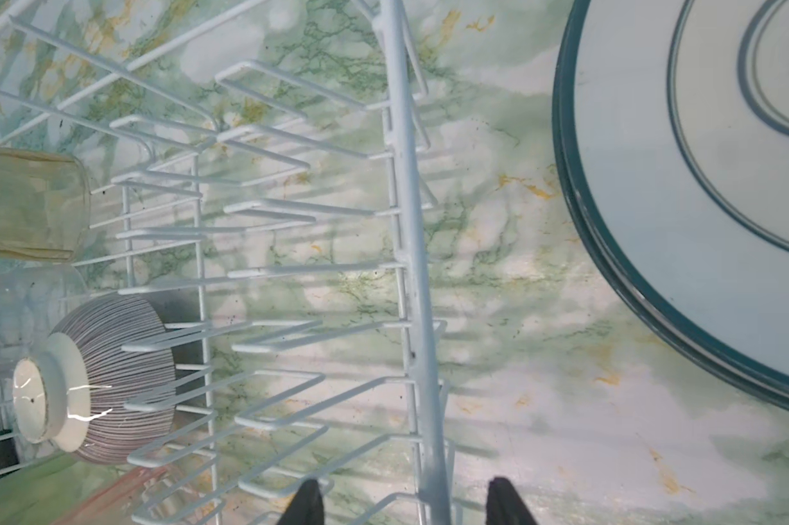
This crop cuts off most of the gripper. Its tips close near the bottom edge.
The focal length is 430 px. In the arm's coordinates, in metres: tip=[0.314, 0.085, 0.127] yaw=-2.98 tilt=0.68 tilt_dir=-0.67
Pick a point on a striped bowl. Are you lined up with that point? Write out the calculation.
Striped bowl: pixel (112, 375)
Where the gripper would land, going straight down: (521, 376)
Offset right in the picture: about -0.236 m
Offset up in the picture: about -0.015 m
Picture right, in the arm's axes = (cos(yaw), sin(yaw)) = (cos(-2.98), sin(-2.98)) = (-0.987, -0.161)
Picture up, in the arm's axes = (-sin(yaw), cos(yaw)) = (0.161, -0.987)
Move = offset right * picture right + offset up * picture up = -0.236 * (-0.987, -0.161) + (-0.015) * (0.161, -0.987) = (0.231, 0.053) m
Target = tip + move = (0.314, 0.085) + (0.231, 0.053) = (0.545, 0.138) m
Length of the move = sqrt(0.231^2 + 0.053^2) = 0.237 m
Lined up (within 0.02 m)? 0.237 >= 0.02, so no
